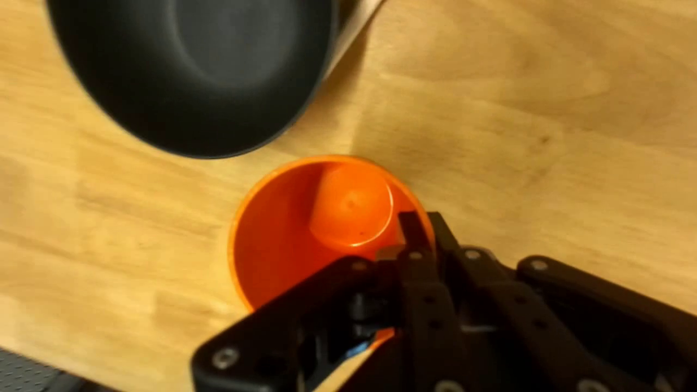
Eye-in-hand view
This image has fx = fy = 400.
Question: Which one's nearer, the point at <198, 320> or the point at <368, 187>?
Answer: point at <368, 187>

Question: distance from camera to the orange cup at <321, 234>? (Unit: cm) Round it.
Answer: 22

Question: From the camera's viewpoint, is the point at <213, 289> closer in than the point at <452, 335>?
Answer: No.

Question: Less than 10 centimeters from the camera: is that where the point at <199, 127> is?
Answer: No.

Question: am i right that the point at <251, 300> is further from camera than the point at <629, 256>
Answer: No.

